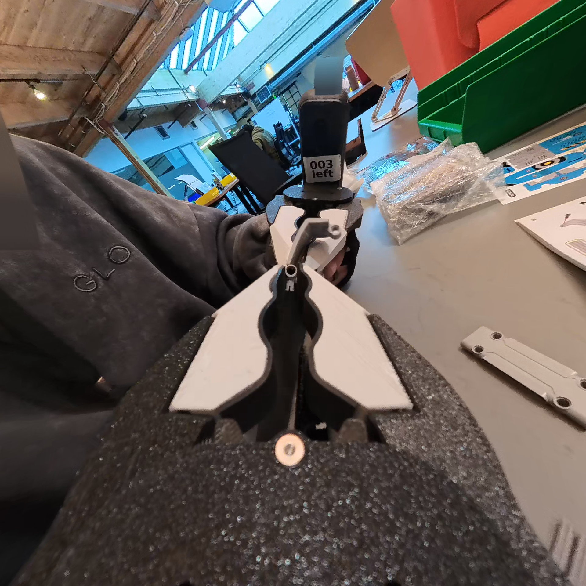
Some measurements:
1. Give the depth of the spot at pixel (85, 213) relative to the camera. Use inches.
Somewhere near 10.6 in.
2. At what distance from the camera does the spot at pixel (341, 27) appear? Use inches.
It's about 184.8 in away.
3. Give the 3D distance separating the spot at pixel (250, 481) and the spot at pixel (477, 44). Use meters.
Estimated: 0.755 m.
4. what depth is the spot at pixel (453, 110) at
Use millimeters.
495 mm or so.
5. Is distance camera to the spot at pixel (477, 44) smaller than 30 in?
Yes
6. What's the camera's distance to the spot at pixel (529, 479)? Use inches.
Estimated at 4.9 in.
